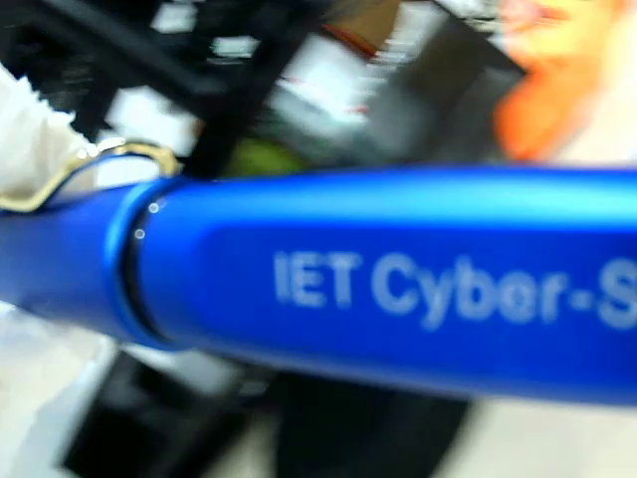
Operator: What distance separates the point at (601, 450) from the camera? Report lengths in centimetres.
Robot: 14.0
